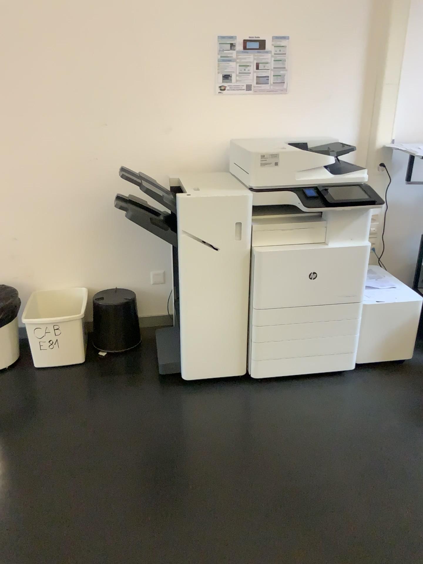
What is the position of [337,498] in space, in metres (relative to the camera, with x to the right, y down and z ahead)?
(0.48, 0.85, 1.79)

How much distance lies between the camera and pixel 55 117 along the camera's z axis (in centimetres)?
251

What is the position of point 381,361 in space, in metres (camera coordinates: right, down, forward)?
(0.95, 0.48, 2.61)

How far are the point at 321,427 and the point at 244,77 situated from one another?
6.21 ft

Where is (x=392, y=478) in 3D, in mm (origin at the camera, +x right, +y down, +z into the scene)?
(727, 810, 1877)

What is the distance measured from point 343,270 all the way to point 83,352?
159 centimetres

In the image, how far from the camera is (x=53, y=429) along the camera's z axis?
2.14 m

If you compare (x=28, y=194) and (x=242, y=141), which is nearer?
(x=242, y=141)

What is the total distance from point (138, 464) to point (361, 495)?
89 centimetres

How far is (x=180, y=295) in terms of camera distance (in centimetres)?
226

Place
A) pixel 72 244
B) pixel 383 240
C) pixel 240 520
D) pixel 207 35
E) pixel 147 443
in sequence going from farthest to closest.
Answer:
pixel 383 240 > pixel 72 244 > pixel 207 35 > pixel 147 443 > pixel 240 520

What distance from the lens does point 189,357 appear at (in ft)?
7.84

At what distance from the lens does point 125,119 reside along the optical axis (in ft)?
8.48

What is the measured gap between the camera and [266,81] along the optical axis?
2.65 metres

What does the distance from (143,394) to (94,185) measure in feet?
3.96

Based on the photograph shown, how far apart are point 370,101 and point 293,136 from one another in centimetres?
52

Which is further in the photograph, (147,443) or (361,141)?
(361,141)

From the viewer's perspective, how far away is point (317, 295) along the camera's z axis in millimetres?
2332

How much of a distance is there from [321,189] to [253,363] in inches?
37.3

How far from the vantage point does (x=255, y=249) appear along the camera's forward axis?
220 cm

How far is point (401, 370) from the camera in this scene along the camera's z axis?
8.44ft

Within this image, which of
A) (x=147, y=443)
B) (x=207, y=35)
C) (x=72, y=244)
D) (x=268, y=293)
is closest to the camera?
(x=147, y=443)

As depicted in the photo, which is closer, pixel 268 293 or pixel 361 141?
pixel 268 293
